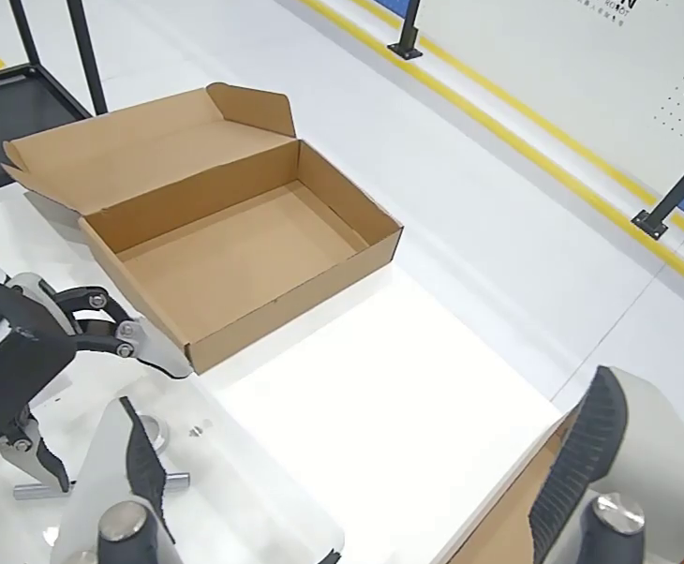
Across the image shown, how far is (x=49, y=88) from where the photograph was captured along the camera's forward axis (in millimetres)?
1220

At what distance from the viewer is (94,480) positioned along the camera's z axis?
0.088 m

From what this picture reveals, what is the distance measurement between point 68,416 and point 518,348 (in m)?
1.274

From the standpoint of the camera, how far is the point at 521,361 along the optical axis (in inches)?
53.89

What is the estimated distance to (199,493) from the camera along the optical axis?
0.413 m

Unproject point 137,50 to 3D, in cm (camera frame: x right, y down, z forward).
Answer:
(-90.5, -99.5, 215.0)

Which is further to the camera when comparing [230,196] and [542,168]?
[542,168]

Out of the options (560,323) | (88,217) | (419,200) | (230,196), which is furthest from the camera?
(419,200)

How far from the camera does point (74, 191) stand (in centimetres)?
60.7

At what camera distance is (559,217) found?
1.877 metres

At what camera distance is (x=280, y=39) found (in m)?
2.423

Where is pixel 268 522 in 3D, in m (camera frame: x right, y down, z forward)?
(-0.075, 0.235, 0.404)

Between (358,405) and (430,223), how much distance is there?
129.5cm

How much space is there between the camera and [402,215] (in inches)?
67.66

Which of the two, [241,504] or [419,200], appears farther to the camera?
[419,200]

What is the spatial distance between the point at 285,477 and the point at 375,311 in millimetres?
241

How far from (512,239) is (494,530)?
1467mm

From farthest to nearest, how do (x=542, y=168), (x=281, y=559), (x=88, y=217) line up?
1. (x=542, y=168)
2. (x=88, y=217)
3. (x=281, y=559)

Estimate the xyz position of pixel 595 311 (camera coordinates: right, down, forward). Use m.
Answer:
(0.914, 0.121, 1.578)

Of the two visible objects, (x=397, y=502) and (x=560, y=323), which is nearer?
(x=397, y=502)

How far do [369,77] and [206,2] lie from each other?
978 millimetres

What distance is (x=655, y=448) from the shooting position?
75mm

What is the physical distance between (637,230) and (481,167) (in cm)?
73.0
